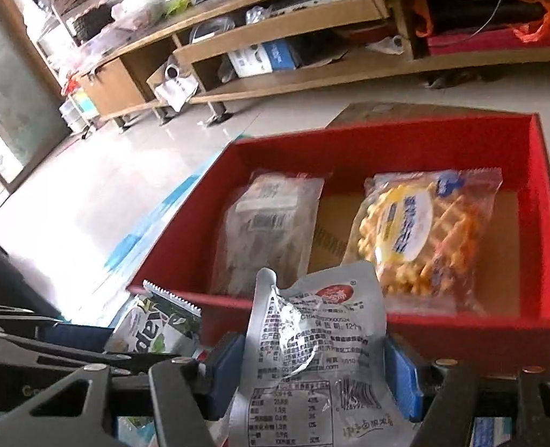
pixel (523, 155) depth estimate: 11 in
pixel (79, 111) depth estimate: 85 in
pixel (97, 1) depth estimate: 64 in
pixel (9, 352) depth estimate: 5 in
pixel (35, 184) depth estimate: 85 in
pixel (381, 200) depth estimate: 11 in
